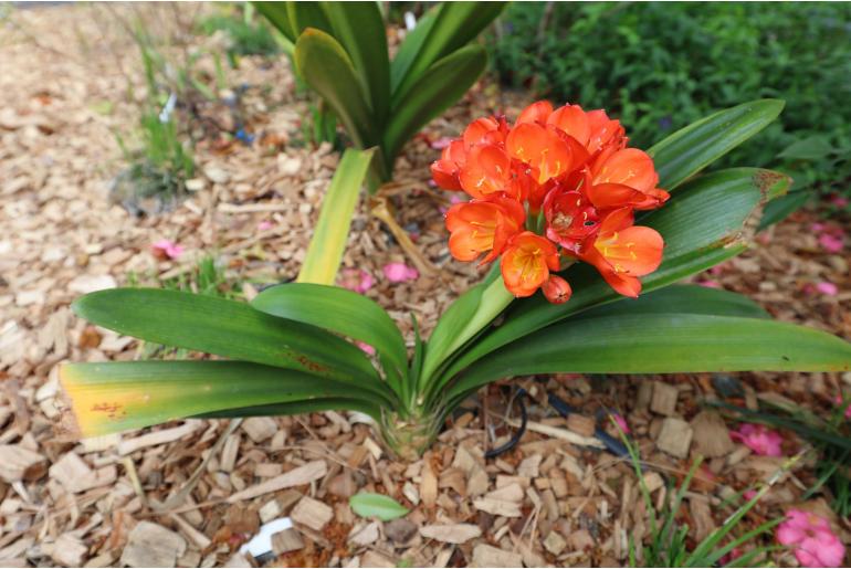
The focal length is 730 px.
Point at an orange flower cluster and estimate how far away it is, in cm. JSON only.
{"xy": [553, 198], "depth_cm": 51.2}
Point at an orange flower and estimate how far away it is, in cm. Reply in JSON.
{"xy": [623, 252], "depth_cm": 53.7}
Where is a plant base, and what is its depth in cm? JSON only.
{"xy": [408, 435], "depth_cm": 73.2}
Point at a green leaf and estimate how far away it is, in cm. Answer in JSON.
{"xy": [683, 254], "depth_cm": 59.6}
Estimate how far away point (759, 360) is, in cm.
56.3
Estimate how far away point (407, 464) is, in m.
0.762
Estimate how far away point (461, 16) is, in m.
0.887
